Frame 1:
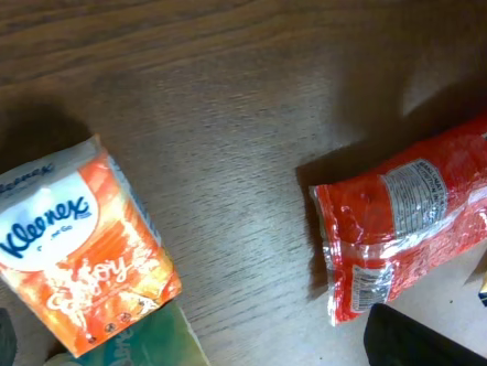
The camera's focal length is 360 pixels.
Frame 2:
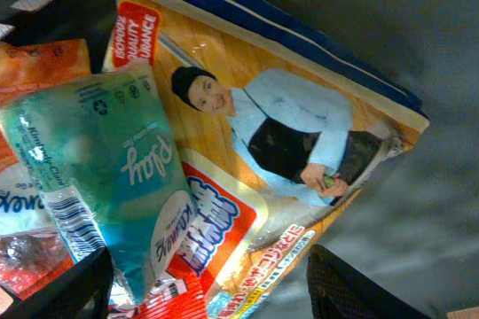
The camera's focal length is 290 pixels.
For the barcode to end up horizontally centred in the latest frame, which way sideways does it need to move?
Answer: right
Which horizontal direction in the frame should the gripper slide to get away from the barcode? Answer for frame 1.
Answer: left
